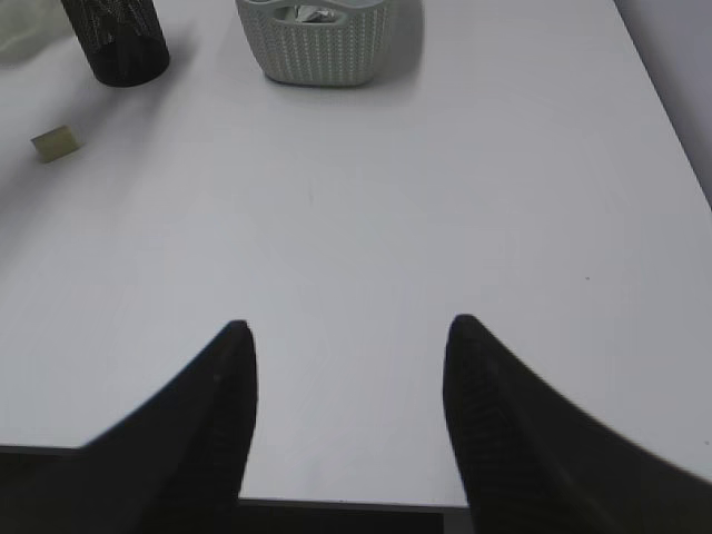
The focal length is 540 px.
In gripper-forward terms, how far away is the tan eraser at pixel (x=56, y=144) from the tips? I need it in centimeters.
37.2 cm
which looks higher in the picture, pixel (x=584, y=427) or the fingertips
the fingertips
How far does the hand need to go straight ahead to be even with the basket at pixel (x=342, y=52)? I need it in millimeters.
420 mm
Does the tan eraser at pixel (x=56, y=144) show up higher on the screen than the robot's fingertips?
yes
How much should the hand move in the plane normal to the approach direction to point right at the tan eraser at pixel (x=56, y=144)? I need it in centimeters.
24.7 cm left and 4.1 cm down
